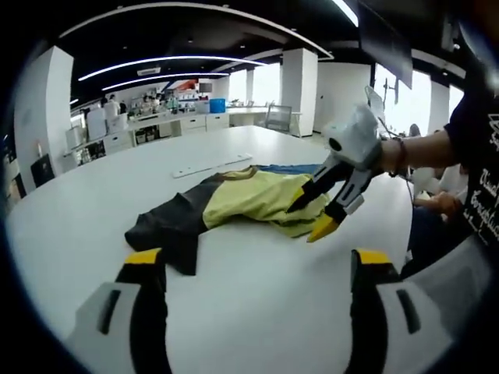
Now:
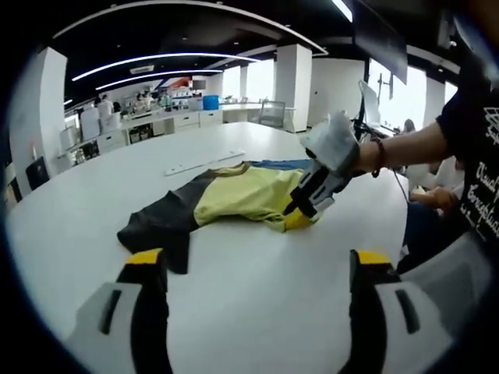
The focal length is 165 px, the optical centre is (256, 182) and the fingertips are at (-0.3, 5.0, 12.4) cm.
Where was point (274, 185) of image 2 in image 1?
[282, 189]
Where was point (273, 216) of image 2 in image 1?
[281, 219]
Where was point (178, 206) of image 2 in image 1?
[186, 208]
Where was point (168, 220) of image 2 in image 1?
[176, 222]
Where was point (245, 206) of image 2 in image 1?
[253, 209]
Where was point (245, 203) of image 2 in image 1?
[253, 207]
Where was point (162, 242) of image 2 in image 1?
[170, 244]
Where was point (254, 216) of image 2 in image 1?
[263, 220]
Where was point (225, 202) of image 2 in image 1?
[234, 205]
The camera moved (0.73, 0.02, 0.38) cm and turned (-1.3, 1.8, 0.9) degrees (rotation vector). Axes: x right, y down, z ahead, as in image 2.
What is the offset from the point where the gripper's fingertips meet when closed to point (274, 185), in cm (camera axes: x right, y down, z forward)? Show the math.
In image 1: (282, 189)
Lens distortion: small
Without the rotation = (282, 189) rotated by (1.3, -1.8, -0.9) degrees = (277, 185)
Disparity in x = 277 − 274 = 3 px, too small to triangulate
Depth ≈ 32.3 cm
Right of the camera ≈ 3.6 cm
Down from the camera ≈ 0.4 cm
Offset = (right, down, depth) − fingertips = (3.6, 0.4, 32.3) − (-0.3, 5.0, 12.4) = (3.9, -4.6, 19.9) cm
Is that point where the fingertips would close? no
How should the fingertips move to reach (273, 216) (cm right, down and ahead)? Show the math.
In image 1: (281, 219)
Lens distortion: small
Without the rotation = (281, 219) rotated by (1.3, -1.8, -0.9) degrees = (276, 215)
Disparity in x = 276 − 273 = 3 px, too small to triangulate
Depth ≈ 29.3 cm
Right of the camera = (x − centre x) × depth / focal length = (273 − 256) × 29.3 / 165 = 3.0 cm
Down from the camera = (y − centre y) × depth / focal length = (216 − 182) × 29.3 / 165 = 6.0 cm
Offset = (right, down, depth) − fingertips = (3.0, 6.0, 29.3) − (-0.3, 5.0, 12.4) = (3.3, 1.0, 16.9) cm
Is that point where the fingertips would close? no
